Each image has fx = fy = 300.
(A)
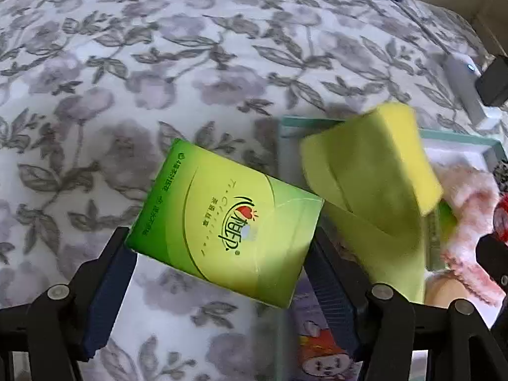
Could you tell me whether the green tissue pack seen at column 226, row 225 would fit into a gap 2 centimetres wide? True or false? false
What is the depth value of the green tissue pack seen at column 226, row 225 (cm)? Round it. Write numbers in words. ten centimetres
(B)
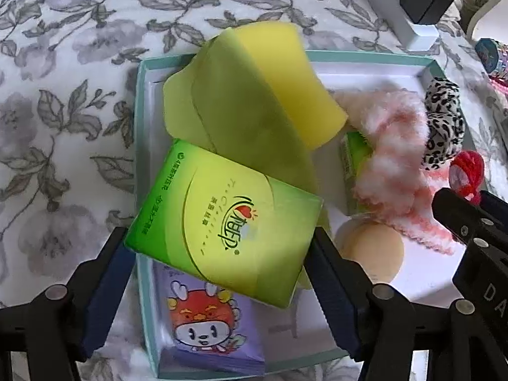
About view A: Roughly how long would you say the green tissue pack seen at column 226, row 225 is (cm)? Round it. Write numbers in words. six centimetres
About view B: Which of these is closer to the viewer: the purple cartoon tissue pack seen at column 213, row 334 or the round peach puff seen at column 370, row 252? the purple cartoon tissue pack
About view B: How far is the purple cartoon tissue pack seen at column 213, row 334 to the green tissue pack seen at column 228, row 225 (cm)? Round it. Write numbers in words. nine centimetres
